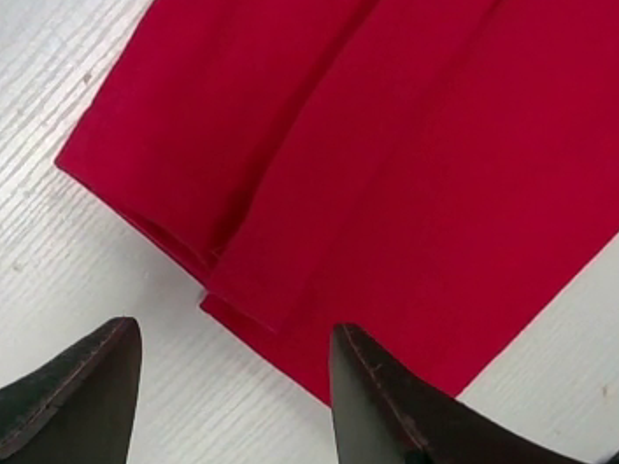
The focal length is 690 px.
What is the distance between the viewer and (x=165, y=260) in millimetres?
257

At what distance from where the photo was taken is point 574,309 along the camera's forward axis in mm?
291

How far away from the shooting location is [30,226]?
0.807ft

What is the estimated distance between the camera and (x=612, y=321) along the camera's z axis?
0.295 meters

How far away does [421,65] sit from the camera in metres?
0.256

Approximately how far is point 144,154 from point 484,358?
0.155m

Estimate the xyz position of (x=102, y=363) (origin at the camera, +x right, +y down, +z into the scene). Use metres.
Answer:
(-0.035, 0.022, 0.114)

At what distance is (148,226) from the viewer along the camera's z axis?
24.5 cm

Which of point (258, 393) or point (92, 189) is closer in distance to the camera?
point (92, 189)

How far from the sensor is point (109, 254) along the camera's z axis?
9.96 inches

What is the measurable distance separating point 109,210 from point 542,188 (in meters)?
0.166

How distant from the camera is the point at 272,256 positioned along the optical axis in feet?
0.816

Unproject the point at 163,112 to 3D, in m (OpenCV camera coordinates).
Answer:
(-0.051, -0.042, 0.240)

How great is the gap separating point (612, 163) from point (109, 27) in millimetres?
198

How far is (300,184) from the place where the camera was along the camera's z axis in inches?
9.92

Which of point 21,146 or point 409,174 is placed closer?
point 21,146

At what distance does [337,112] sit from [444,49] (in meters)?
0.046

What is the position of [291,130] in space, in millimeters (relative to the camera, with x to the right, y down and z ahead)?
(-7, -36, 249)

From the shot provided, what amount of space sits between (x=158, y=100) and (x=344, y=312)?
106 millimetres

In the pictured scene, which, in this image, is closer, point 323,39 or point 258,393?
point 323,39

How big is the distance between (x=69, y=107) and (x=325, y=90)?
9.2cm
